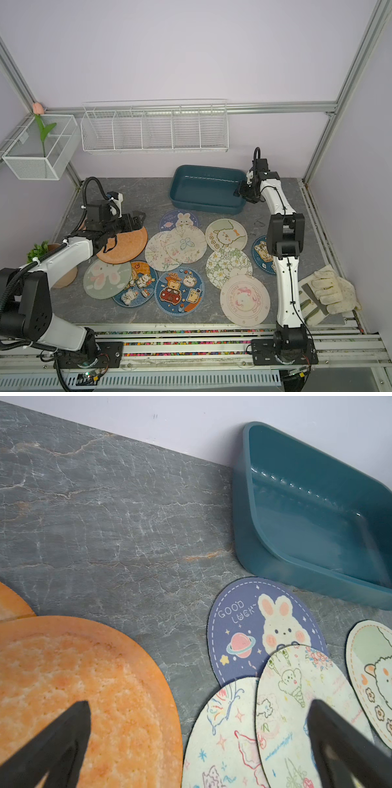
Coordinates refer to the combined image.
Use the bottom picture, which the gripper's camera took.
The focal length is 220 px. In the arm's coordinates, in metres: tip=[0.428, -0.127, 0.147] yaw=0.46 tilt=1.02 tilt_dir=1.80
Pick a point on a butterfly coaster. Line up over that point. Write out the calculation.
Butterfly coaster: pixel (220, 736)
Going straight down, the gripper lands at: (143, 717)
Gap right in the picture ≈ 0.078 m
Gap up in the picture ≈ -0.016 m
Picture right, in the arm's axes = (cos(yaw), sin(yaw)) = (cos(0.46), sin(0.46)) = (0.896, 0.444)
Picture up, in the arm's axes = (-sin(yaw), cos(yaw)) = (-0.444, 0.896)
Move = gap right × picture right + gap up × picture up = 0.078 × (0.896, 0.444) + (-0.016) × (-0.444, 0.896) = (0.077, 0.020) m
Target = tip + move = (0.428, -0.127) + (0.077, 0.020) = (0.505, -0.107) m
Distance to move = √(0.077² + 0.020²) = 0.080 m
Lined up before moving (within 0.02 m)? 0.080 ≥ 0.02, so no
